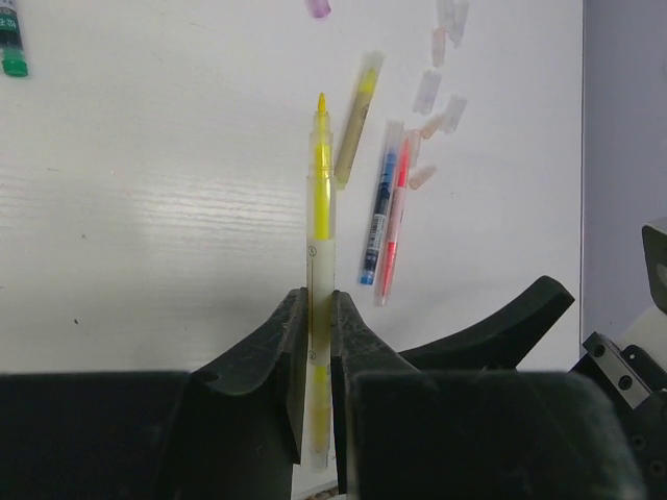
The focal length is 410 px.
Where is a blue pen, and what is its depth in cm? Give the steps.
Position in the image: (394, 130)
Opposite edges: (367, 285), (397, 122)
Size in pixels = √((397 − 367)² + (285 − 122)²) = 166 px
True size ≈ 14.4 cm
Distance from the camera = focal length × true size / size in pixels = 410 × 14.4 / 166 = 35.6 cm
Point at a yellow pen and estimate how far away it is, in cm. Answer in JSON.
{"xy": [373, 61], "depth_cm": 33.5}
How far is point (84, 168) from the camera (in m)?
0.214
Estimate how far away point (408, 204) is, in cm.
35.9
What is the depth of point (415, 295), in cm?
36.5
